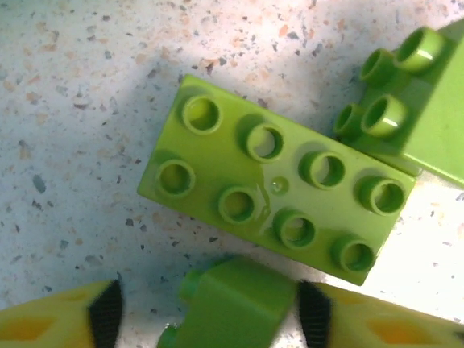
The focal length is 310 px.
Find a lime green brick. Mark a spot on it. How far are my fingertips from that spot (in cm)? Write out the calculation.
Where the fingertips would meet: pixel (210, 297), depth ≈ 9.3 cm
Lime green brick: pixel (232, 164), depth ≈ 7.5 cm
Ahead = object depth - fingertip depth = 7.5 - 9.3 = -1.8 cm
Right of the fingertips ≈ 0.5 cm
Down from the fingertips ≈ -3.8 cm
Distance = √(ahead² + right² + down²) = √((-1.8)² + 0.5² + (-3.8)²) = 4.2 cm
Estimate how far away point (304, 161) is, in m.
0.074
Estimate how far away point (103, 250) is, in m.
0.097
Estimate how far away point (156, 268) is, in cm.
9.9
